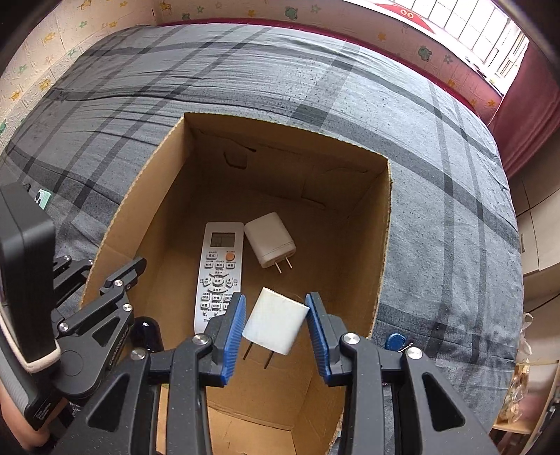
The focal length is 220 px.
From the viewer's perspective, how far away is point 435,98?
0.425 metres

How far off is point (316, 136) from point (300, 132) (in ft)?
0.051

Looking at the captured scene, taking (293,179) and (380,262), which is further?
(293,179)

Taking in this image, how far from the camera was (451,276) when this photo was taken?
25.6 centimetres

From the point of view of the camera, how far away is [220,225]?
0.248m

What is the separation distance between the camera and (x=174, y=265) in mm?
238

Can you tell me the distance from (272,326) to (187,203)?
0.209 metres

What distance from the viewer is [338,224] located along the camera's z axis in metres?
0.268

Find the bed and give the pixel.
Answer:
(438, 196)

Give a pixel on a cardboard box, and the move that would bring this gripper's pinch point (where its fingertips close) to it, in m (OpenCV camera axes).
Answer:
(383, 245), offset (0.077, -0.035, 0.014)

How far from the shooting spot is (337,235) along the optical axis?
0.263 metres

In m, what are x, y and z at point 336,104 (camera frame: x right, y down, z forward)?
(0.120, -0.279, 0.357)

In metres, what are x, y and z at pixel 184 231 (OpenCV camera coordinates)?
(-0.115, -0.015, 0.253)

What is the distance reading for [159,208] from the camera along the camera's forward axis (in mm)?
200

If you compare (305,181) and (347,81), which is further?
(347,81)

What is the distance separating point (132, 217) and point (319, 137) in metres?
0.182

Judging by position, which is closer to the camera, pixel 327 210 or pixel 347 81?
pixel 327 210

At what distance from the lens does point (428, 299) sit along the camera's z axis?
0.798 ft

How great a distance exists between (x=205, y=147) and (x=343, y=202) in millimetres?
177
